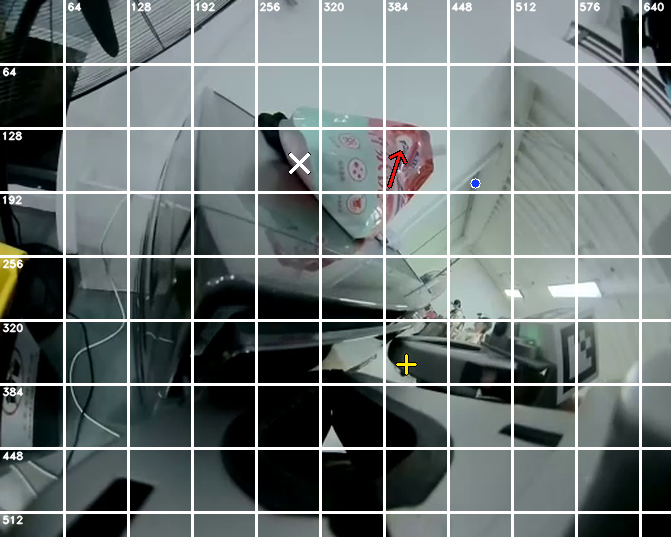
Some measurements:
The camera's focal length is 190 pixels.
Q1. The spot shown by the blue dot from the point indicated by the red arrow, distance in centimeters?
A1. About 351.1cm.

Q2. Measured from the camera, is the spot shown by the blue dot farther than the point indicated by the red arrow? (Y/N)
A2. Y.

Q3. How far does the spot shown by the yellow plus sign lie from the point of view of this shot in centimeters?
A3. About 13.6cm.

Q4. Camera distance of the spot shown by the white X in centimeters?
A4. About 18.4cm.

